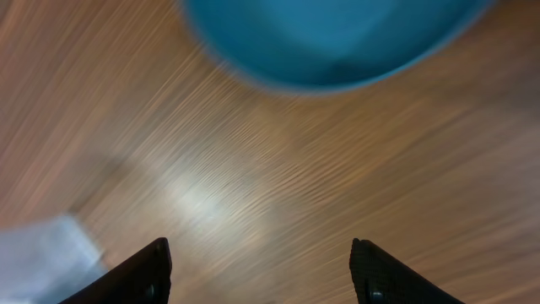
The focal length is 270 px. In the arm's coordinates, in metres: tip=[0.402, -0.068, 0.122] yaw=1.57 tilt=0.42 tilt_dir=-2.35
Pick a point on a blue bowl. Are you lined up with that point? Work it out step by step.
Blue bowl: pixel (323, 46)
Where the gripper would land: (319, 173)
Offset right in the picture ≈ 0.001 m
Offset up in the picture ≈ 0.098 m
Picture right, in the arm's axes = (cos(yaw), sin(yaw)) = (cos(1.57), sin(1.57)) = (0.001, 1.000)
Picture up, in the arm's axes = (-sin(yaw), cos(yaw)) = (-1.000, 0.001)
Move = offset right × picture right + offset up × picture up = 0.001 × (0.001, 1.000) + 0.098 × (-1.000, 0.001) = (-0.098, 0.001) m
Target = tip + move = (0.402, -0.068) + (-0.098, 0.001) = (0.304, -0.067) m
Length of the move = √((-0.098)² + 0.001²) = 0.098 m
Lined up (within 0.02 m)? 0.098 ≥ 0.02, so no
